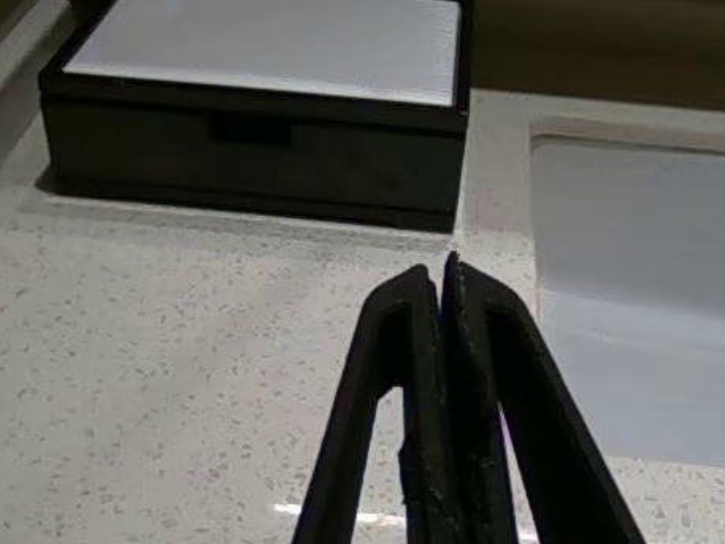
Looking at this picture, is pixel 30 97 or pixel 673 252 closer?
pixel 30 97

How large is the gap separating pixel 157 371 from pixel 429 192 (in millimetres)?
173

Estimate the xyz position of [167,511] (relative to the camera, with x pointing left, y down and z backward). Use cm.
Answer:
(7.5, 9.2, -38.9)

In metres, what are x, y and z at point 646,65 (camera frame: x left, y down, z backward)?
(-0.195, -0.140, -0.729)

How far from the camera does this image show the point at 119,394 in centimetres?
44.0

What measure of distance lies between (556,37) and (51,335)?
0.43 metres

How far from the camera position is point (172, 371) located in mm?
453

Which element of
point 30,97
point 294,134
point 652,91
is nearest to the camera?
point 294,134

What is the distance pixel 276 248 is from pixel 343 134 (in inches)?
2.61

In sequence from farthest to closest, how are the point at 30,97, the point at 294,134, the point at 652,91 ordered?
the point at 652,91, the point at 30,97, the point at 294,134

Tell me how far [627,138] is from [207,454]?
38.2cm

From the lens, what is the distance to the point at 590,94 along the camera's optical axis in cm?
69.9

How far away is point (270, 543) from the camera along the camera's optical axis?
1.247 feet

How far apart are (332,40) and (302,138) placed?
7.9cm

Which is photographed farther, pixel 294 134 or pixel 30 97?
pixel 30 97

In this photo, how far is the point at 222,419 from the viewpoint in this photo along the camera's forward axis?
43.0cm

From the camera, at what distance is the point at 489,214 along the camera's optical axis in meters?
0.57

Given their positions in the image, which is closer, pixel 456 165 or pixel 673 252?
pixel 456 165

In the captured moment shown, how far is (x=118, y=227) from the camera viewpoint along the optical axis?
0.54 m

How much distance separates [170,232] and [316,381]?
13.7 centimetres

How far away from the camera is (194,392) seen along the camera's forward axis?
0.44 m

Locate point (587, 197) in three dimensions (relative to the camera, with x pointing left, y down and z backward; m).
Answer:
(-0.147, -0.048, -0.691)

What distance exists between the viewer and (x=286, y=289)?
0.51m
